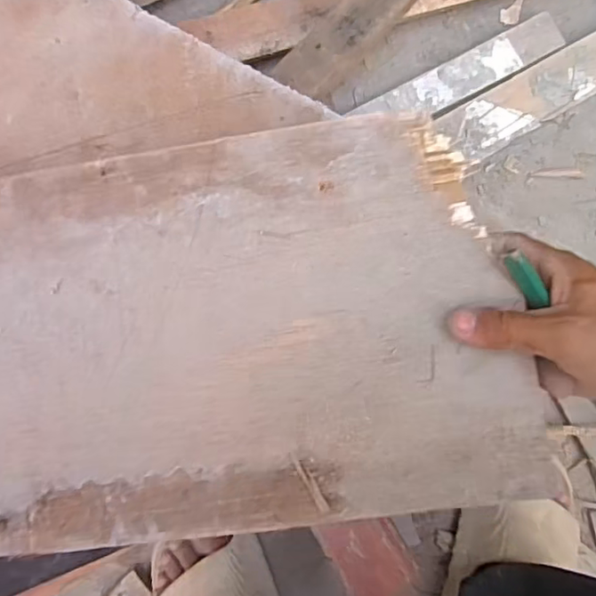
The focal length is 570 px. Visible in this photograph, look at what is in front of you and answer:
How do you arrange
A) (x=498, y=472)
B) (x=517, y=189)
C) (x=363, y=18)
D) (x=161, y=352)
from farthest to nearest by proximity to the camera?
1. (x=517, y=189)
2. (x=363, y=18)
3. (x=161, y=352)
4. (x=498, y=472)

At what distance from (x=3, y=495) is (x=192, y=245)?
0.667 ft

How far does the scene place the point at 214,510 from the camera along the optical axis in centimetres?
36.8

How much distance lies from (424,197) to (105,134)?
0.300m

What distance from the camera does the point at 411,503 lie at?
34.8 cm

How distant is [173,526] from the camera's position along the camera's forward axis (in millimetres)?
371

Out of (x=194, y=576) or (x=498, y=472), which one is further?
(x=194, y=576)

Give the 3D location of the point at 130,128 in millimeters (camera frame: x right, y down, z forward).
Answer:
(-147, -150, 502)

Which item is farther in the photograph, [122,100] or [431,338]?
[122,100]

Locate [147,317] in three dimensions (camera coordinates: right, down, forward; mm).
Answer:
(-99, 12, 386)

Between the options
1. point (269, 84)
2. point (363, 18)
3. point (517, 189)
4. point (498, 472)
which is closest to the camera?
point (498, 472)

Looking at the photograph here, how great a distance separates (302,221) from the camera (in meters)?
0.373

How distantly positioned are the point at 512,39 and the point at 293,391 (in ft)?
1.845

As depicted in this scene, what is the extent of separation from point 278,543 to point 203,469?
0.346 meters

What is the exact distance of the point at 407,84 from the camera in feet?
2.244

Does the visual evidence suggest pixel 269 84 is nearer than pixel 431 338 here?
No

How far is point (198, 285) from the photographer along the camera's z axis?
382 millimetres

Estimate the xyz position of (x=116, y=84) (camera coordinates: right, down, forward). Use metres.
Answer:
(-0.160, -0.190, 0.504)

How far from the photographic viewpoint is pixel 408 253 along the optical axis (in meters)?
0.359

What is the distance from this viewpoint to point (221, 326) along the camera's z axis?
0.378m

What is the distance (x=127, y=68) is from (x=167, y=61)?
0.036 meters

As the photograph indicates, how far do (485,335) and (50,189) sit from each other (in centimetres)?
30.3

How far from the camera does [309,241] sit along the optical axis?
371 millimetres
